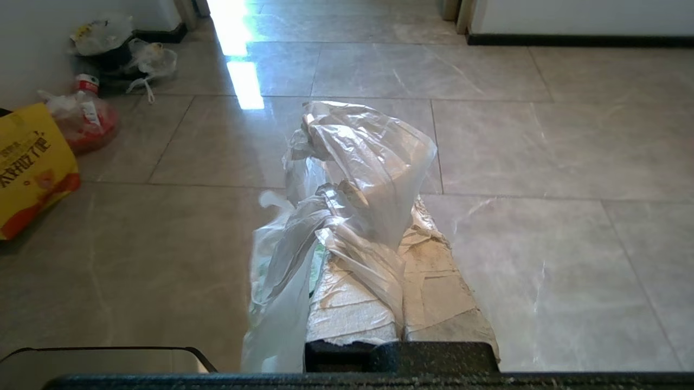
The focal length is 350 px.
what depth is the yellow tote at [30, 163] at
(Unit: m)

Around 0.832 m.

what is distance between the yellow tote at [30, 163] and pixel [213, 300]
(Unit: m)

roughly 0.564 m

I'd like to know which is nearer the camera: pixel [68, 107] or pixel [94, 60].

Pixel [68, 107] is closest.

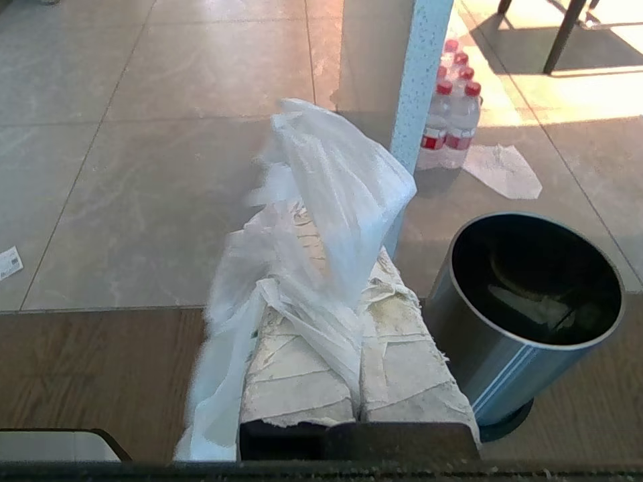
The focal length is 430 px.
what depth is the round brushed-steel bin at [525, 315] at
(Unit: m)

Around 0.648 m.

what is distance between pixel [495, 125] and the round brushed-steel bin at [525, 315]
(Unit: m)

roughly 0.736 m

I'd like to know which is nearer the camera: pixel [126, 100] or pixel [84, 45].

Pixel [126, 100] is closest.

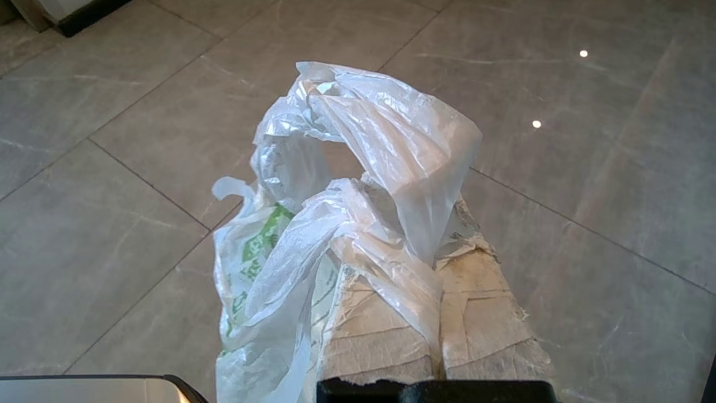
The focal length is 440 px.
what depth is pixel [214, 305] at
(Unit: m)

Around 0.757 m.

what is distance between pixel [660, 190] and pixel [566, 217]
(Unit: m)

roughly 0.205 m

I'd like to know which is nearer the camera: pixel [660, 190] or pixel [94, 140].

Pixel [660, 190] is closest.

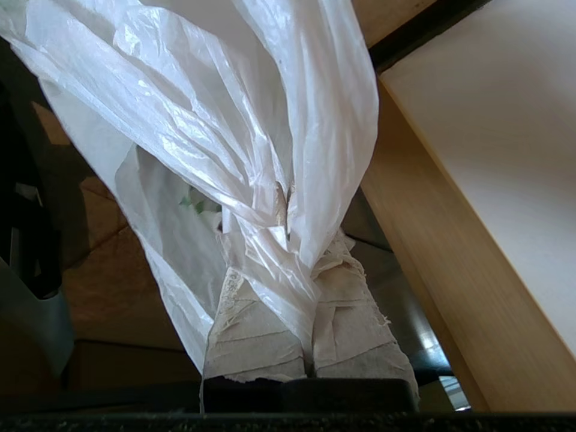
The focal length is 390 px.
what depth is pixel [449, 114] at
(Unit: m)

Around 0.554 m.

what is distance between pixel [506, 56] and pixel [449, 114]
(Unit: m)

roughly 0.095 m

